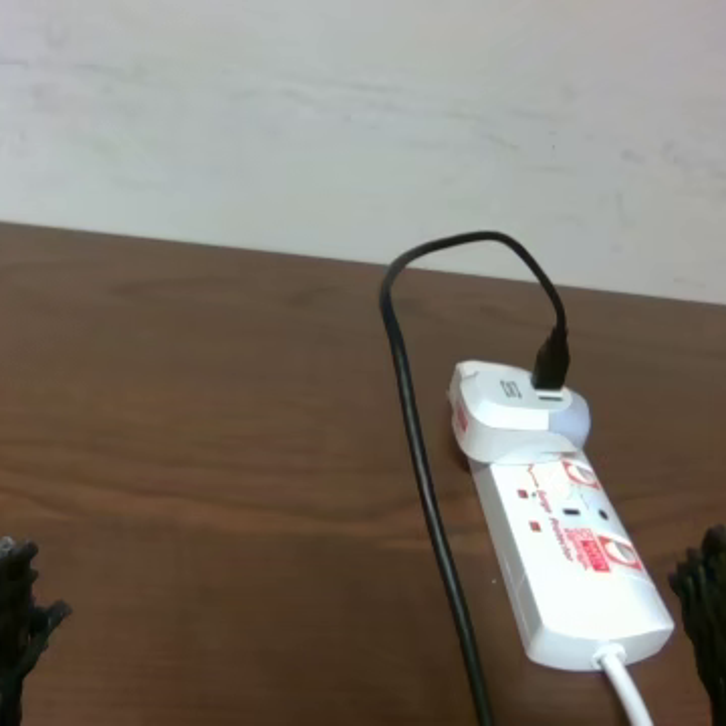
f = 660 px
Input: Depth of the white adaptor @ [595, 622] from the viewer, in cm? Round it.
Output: 27 cm
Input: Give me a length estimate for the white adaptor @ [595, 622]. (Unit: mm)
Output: 164 mm
